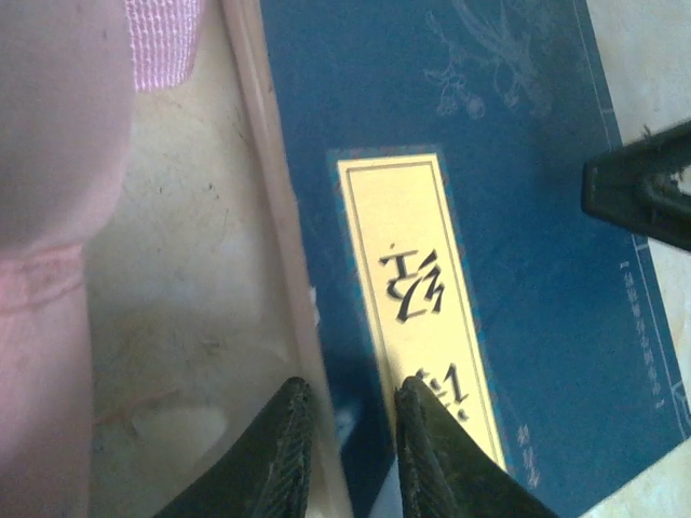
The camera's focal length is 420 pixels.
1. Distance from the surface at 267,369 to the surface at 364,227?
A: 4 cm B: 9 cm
A
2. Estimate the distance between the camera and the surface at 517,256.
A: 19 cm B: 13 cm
B
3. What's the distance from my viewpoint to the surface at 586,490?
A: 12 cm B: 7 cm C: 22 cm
A
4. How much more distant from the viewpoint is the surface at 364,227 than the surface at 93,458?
3 cm
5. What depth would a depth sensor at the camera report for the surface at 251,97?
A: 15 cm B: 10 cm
B
